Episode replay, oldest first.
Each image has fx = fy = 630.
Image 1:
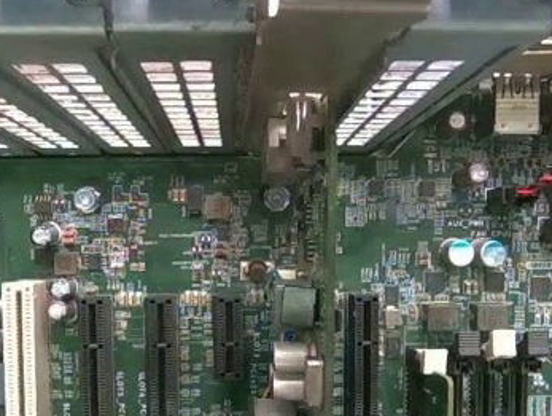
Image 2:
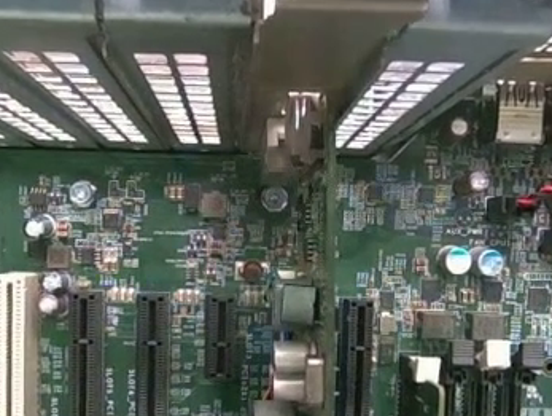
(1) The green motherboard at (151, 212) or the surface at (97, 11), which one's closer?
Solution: The surface at (97, 11)
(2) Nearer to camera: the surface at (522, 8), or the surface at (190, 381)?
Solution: The surface at (522, 8)
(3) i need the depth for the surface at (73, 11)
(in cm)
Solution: Approximately 9 cm
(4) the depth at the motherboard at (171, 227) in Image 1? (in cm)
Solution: Approximately 19 cm
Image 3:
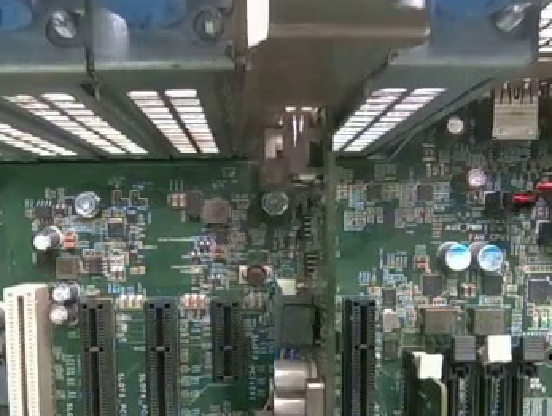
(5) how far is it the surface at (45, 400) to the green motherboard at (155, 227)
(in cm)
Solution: Approximately 6 cm
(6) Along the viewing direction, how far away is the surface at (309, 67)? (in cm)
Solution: Approximately 10 cm
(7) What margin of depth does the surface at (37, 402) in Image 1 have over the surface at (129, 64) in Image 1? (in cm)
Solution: Approximately 7 cm
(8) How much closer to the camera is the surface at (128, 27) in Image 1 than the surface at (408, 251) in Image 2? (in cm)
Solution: 11 cm
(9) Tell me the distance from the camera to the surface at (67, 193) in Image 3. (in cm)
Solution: Approximately 19 cm
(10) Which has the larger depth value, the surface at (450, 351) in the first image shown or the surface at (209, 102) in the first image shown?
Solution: The surface at (450, 351) in the first image shown
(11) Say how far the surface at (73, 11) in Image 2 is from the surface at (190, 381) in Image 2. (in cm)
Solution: Approximately 13 cm
